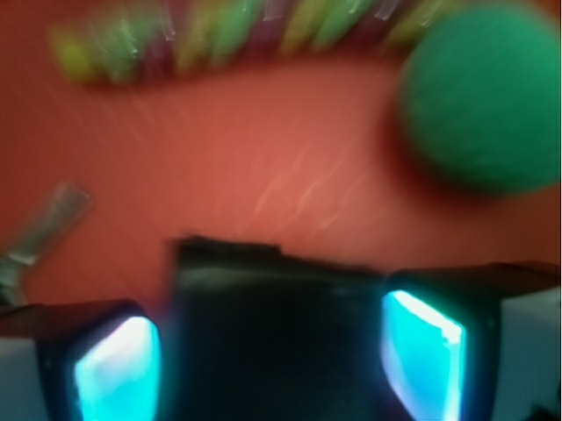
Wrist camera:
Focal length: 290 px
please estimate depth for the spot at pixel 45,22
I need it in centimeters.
9.5 centimeters
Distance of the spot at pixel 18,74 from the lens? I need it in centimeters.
9.4 centimeters
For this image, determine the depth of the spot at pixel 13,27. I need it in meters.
0.096 meters
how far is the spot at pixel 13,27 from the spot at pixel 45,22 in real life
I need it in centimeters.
1.5 centimeters
